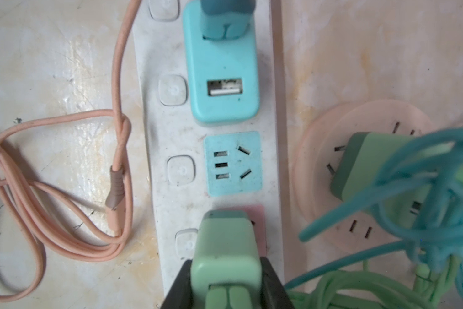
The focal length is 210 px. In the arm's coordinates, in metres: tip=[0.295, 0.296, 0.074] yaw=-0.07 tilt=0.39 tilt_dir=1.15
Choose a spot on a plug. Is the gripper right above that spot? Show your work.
Plug: pixel (225, 241)
Where the gripper would land: (223, 269)
Offset right in the image ≈ 0.000 m
Offset up in the image ≈ 0.017 m
Image right, in the arm's axes = (cos(yaw), sin(yaw)) = (cos(-0.07), sin(-0.07)) = (0.998, -0.070)
Image up, in the arm's axes = (-sin(yaw), cos(yaw)) = (0.070, 0.998)
Move = offset right * image right + offset up * image up = 0.000 * (0.998, -0.070) + 0.017 * (0.070, 0.998) = (0.001, 0.017) m
Goal = tip + move = (0.295, 0.296) + (0.001, 0.017) = (0.296, 0.313) m
Length of the move = sqrt(0.001^2 + 0.017^2) = 0.017 m
Lined up (within 0.02 m)? 0.017 < 0.02, so yes
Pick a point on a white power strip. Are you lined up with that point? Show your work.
White power strip: pixel (168, 134)
Where the gripper would land: (223, 269)
Offset right in the image ≈ -0.026 m
Offset up in the image ≈ 0.055 m
Image right, in the arm's axes = (cos(yaw), sin(yaw)) = (cos(-0.07), sin(-0.07)) = (0.998, -0.070)
Image up, in the arm's axes = (-sin(yaw), cos(yaw)) = (0.070, 0.998)
Move = offset right * image right + offset up * image up = -0.026 * (0.998, -0.070) + 0.055 * (0.070, 0.998) = (-0.022, 0.057) m
Goal = tip + move = (0.295, 0.296) + (-0.022, 0.057) = (0.273, 0.353) m
Length of the move = sqrt((-0.022)^2 + 0.057^2) = 0.061 m
Lined up (within 0.02 m)? 0.061 >= 0.02, so no
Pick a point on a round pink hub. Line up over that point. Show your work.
Round pink hub: pixel (318, 172)
Where the gripper would land: (223, 269)
Offset right in the image ≈ 0.066 m
Offset up in the image ≈ 0.033 m
Image right, in the arm's axes = (cos(yaw), sin(yaw)) = (cos(-0.07), sin(-0.07)) = (0.998, -0.070)
Image up, in the arm's axes = (-sin(yaw), cos(yaw)) = (0.070, 0.998)
Move = offset right * image right + offset up * image up = 0.066 * (0.998, -0.070) + 0.033 * (0.070, 0.998) = (0.068, 0.028) m
Goal = tip + move = (0.295, 0.296) + (0.068, 0.028) = (0.363, 0.324) m
Length of the move = sqrt(0.068^2 + 0.028^2) = 0.074 m
Lined up before moving (within 0.02 m)? 0.074 >= 0.02, so no
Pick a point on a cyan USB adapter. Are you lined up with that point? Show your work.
Cyan USB adapter: pixel (222, 68)
Where the gripper would land: (223, 269)
Offset right in the image ≈ -0.002 m
Offset up in the image ≈ 0.079 m
Image right, in the arm's axes = (cos(yaw), sin(yaw)) = (cos(-0.07), sin(-0.07)) = (0.998, -0.070)
Image up, in the arm's axes = (-sin(yaw), cos(yaw)) = (0.070, 0.998)
Move = offset right * image right + offset up * image up = -0.002 * (0.998, -0.070) + 0.079 * (0.070, 0.998) = (0.004, 0.079) m
Goal = tip + move = (0.295, 0.296) + (0.004, 0.079) = (0.299, 0.375) m
Length of the move = sqrt(0.004^2 + 0.079^2) = 0.079 m
Lined up (within 0.02 m)? 0.079 >= 0.02, so no
